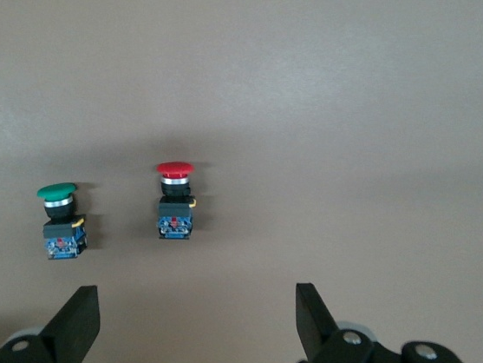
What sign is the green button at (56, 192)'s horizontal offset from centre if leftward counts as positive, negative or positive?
positive
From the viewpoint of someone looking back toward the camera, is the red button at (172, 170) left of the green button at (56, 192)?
yes
